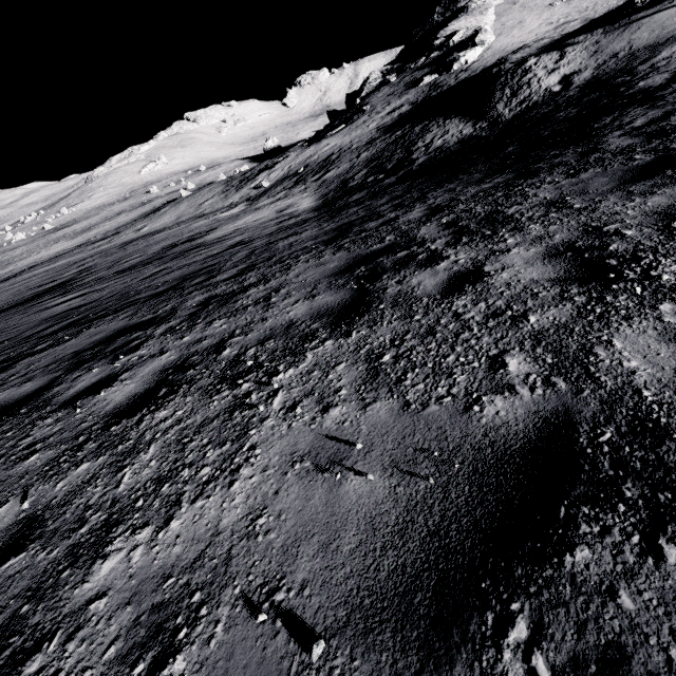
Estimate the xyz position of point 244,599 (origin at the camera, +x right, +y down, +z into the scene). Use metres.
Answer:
(-0.38, 1.05, 1.36)

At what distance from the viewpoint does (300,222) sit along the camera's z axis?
1379cm

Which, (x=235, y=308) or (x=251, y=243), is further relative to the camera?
(x=251, y=243)

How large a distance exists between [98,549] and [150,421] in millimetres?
1106

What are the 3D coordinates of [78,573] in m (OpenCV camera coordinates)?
(-1.30, 1.18, 1.70)

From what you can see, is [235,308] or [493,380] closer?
[493,380]

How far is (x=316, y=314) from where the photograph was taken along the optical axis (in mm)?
3764

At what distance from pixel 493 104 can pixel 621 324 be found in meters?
22.7

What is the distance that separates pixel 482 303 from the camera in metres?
2.87

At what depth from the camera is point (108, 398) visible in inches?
133

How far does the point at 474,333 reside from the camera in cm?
252

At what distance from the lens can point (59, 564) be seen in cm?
177

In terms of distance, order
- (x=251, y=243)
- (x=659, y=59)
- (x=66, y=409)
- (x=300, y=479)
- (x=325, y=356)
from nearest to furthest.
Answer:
(x=300, y=479) → (x=325, y=356) → (x=66, y=409) → (x=251, y=243) → (x=659, y=59)

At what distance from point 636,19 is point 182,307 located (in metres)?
28.6

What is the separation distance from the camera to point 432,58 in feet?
156

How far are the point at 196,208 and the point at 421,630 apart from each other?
1670 inches

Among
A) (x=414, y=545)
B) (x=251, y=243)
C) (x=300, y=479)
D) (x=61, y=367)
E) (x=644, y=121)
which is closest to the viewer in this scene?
(x=414, y=545)

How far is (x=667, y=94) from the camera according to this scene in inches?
363

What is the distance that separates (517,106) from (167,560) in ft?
76.3

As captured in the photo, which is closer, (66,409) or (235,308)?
(66,409)

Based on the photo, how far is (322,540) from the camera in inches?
58.4

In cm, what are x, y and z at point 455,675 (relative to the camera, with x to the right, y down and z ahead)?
(35, 100, 100)

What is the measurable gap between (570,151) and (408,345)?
7711 mm
